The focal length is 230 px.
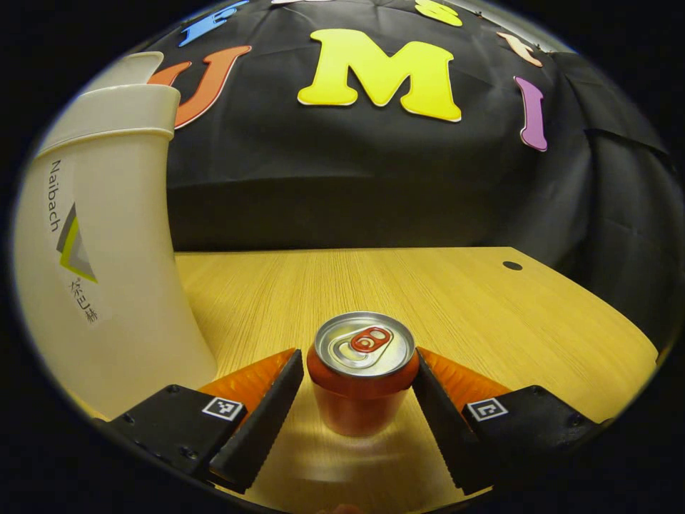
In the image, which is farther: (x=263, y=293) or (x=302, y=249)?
(x=302, y=249)

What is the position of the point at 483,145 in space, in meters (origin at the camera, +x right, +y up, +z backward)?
(0.307, 0.289, -0.382)

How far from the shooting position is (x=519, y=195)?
45.1 centimetres

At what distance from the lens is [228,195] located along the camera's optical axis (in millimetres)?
395

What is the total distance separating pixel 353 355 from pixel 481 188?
51.5cm

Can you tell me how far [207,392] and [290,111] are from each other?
45.9 cm

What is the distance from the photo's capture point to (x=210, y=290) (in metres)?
0.332

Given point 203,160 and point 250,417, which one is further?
point 203,160

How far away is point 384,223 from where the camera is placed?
46.9 centimetres

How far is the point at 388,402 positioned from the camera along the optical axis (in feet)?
0.328

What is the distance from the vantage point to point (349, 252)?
48.5 cm

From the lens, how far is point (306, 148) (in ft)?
1.221

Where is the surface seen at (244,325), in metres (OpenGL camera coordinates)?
(-0.127, -0.098, -0.262)

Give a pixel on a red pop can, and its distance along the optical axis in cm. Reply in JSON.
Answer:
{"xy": [357, 403], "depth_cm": 9.6}

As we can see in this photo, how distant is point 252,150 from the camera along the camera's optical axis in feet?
1.183

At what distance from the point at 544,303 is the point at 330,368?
39.4 cm

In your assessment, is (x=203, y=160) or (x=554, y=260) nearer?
(x=203, y=160)

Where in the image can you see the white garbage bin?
(110, 285)

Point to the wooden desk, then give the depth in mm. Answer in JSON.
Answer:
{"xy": [478, 306], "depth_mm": 289}

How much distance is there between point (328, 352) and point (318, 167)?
0.374m
